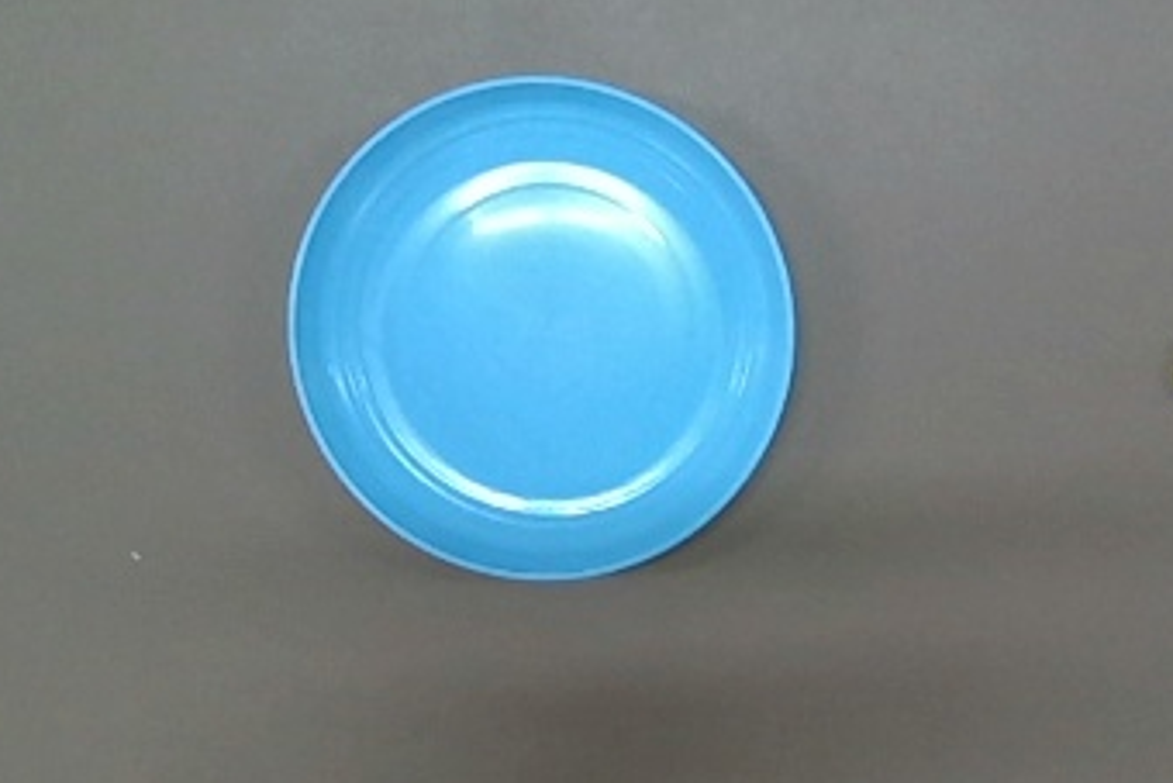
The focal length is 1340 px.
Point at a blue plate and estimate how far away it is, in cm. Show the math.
Position in the image: (543, 329)
Edges: (288, 327), (795, 327)
Size in the image = 795 - 288 = 507 px
Real size ≈ 19.8 cm
Distance from the camera = focal length * real size / size in the image = 1340 * 19.8 / 507 = 52.3 cm
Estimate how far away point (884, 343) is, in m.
0.55
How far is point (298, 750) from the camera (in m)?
0.57
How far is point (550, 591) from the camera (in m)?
0.56
